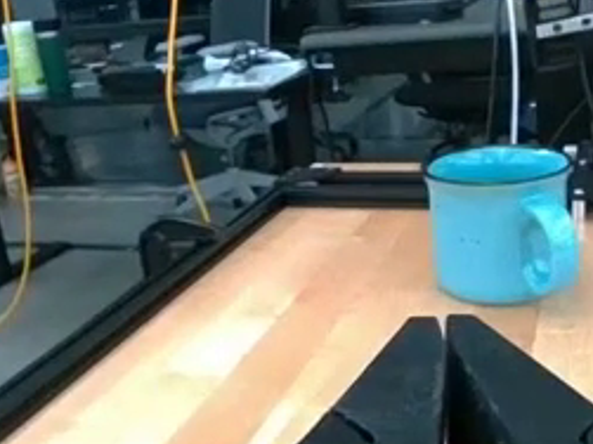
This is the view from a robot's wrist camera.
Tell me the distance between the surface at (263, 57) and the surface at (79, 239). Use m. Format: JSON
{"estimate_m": 1.27}
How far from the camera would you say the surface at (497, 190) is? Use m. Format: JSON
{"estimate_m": 0.51}
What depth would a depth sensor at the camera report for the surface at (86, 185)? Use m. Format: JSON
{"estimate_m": 3.66}
